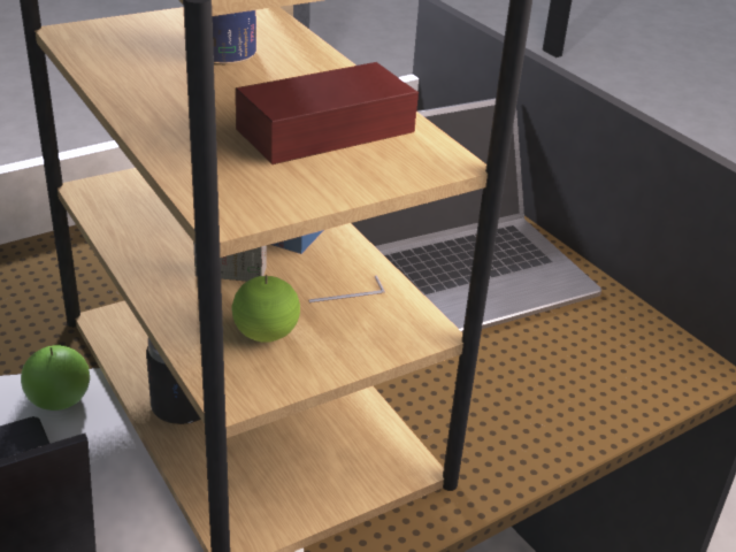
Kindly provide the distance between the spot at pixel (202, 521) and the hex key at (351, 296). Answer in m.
0.29 metres

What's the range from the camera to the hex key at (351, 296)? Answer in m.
1.09 metres

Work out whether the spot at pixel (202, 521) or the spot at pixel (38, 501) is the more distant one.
the spot at pixel (202, 521)

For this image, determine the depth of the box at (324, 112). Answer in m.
0.91 metres

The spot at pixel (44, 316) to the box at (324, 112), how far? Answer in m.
0.65 metres

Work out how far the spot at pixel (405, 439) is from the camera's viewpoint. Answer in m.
1.20 metres

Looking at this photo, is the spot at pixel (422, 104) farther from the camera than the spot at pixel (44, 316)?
yep

